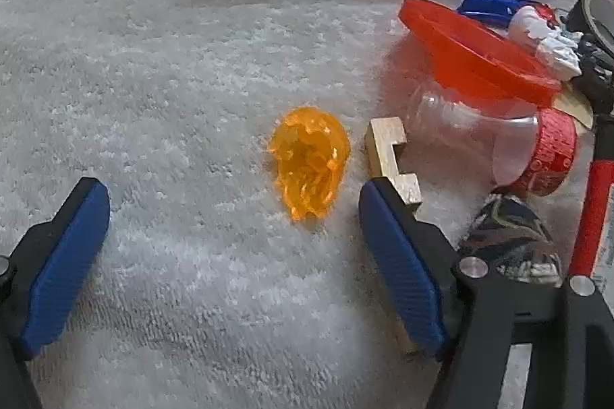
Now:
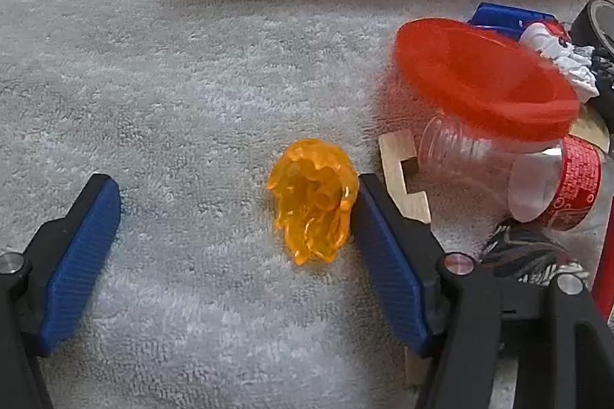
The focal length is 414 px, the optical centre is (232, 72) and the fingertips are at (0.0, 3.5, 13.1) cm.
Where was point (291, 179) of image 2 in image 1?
[291, 144]
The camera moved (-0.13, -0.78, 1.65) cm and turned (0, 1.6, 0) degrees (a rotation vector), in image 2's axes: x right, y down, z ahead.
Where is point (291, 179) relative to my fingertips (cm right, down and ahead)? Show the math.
Same point in image 1: (291, 144)
Lens distortion: too large to triangulate
Estimated depth ≈ 11.0 cm
Right of the camera = (x − centre x) × depth ÷ focal length = (291 − 232) × 11.0 ÷ 414 = 1.6 cm
Down from the camera = (y − centre y) × depth ÷ focal length = (179 − 72) × 11.0 ÷ 414 = 2.8 cm
From the fingertips = (right, down, depth) − fingertips = (1.6, 2.8, 11.0) − (0.0, 3.5, 13.1) = (1.6, -0.7, -2.1) cm
If I closed now, would that point be between the fingertips? maybe
